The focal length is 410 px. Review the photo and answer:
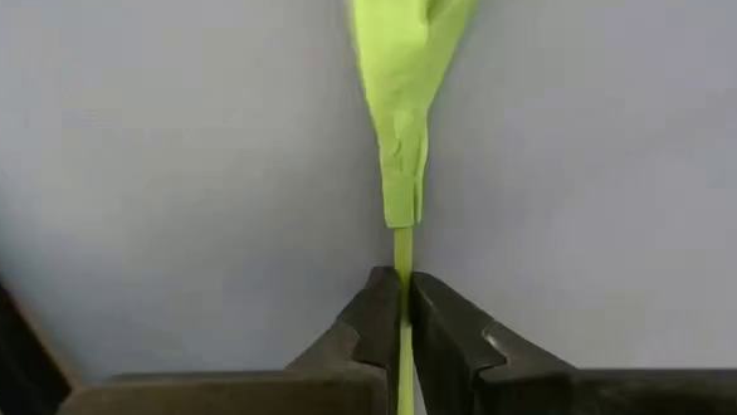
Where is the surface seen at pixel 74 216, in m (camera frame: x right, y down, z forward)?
(-0.076, 0.002, 0.104)

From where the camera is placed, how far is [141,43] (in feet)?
0.329

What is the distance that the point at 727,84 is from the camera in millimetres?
107

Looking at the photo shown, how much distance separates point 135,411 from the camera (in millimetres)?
36

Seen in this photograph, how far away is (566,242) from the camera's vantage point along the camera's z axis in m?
0.110

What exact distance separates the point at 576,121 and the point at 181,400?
0.108 m

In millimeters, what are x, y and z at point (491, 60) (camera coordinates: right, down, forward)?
(31, -37, 104)

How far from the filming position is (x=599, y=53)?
105 mm

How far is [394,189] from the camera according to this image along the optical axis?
100mm

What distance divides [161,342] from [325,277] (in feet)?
0.158

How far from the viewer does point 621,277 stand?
11.2 centimetres

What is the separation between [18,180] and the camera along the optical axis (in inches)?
4.03

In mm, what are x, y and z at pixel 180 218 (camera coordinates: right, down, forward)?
(-49, 3, 105)

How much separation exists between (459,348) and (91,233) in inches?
3.83

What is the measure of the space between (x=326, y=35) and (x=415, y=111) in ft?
0.098

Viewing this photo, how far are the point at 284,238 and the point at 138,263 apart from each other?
39 mm

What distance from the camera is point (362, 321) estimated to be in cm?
7.4

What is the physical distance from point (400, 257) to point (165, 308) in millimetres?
65
